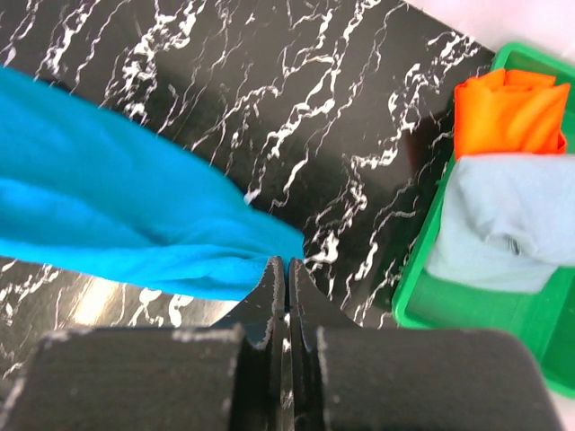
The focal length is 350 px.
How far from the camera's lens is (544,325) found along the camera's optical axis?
1.521ft

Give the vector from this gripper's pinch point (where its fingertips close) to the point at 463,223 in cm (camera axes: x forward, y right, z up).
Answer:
(23.9, 19.2, 1.5)

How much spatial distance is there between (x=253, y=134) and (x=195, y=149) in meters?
0.080

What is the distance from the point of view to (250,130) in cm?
47.0

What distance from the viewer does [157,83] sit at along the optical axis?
0.469m

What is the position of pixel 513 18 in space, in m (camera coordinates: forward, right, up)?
(0.424, 0.271, 0.245)

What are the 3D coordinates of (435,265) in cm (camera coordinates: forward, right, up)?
(43.7, 18.0, -5.7)

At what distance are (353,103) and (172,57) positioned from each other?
0.253 metres

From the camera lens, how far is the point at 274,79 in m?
0.474

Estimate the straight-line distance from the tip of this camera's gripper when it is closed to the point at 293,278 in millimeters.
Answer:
33

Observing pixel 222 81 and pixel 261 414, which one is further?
pixel 222 81

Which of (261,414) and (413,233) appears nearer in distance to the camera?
(261,414)

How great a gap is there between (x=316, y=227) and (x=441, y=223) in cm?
15.4

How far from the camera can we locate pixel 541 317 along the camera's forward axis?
0.465 meters

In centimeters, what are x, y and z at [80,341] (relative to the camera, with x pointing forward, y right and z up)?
(3.3, -2.0, -1.2)

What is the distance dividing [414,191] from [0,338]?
0.574m

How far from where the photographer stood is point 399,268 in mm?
469

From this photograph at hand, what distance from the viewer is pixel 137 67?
1.538 ft

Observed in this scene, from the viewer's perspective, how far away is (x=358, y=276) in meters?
0.467

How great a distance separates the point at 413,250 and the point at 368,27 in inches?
12.28

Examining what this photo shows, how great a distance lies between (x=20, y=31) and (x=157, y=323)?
1.409 ft

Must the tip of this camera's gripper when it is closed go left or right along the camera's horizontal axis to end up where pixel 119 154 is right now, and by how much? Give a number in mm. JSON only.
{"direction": "left", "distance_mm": 193}

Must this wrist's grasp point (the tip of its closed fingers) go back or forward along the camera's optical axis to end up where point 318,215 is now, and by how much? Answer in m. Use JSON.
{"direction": "forward", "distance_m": 0.320}

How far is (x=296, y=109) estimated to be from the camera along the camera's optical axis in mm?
474
